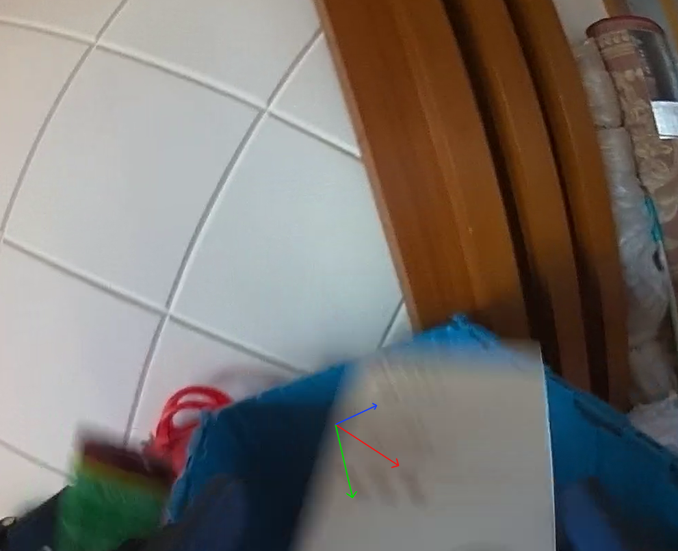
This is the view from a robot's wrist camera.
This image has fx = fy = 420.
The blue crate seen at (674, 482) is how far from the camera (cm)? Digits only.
17.7
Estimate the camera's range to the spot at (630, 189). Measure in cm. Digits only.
78.3
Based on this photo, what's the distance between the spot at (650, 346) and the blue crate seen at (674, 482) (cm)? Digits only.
83.8
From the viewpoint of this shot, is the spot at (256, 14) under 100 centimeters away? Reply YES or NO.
YES
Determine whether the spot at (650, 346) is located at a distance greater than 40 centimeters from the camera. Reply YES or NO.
YES
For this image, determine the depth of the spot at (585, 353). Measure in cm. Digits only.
77.4
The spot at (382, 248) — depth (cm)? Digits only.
82.4
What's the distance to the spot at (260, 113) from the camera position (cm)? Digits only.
75.6
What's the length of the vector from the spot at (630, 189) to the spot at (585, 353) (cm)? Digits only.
39.8
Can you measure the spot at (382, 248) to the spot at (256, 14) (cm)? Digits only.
55.9
